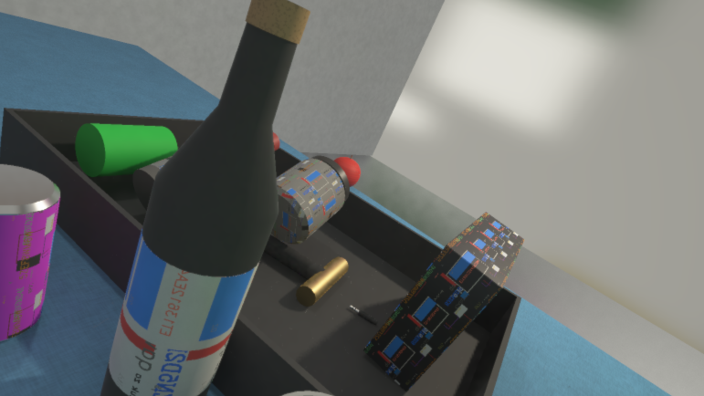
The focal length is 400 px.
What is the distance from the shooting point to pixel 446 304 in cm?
39.1

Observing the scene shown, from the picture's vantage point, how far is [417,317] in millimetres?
407

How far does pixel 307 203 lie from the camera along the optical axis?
49.5 cm

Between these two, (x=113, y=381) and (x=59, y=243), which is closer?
(x=113, y=381)

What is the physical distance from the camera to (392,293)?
1.957ft

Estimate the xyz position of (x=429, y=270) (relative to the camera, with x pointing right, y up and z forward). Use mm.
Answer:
(76, -71, 395)

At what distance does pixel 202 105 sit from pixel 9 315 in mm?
883

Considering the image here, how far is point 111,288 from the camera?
1.243ft

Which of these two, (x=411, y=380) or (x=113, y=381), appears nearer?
(x=113, y=381)

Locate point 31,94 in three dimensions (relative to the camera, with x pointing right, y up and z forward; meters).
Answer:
(-0.578, 0.187, 0.692)

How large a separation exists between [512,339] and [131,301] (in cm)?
57.3

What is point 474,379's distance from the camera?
18.74 inches

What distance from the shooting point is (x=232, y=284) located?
237mm

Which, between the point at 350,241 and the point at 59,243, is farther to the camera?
the point at 350,241

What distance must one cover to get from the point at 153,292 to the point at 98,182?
1.275ft

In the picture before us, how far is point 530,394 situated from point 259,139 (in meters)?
0.503

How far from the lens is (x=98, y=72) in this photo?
958mm
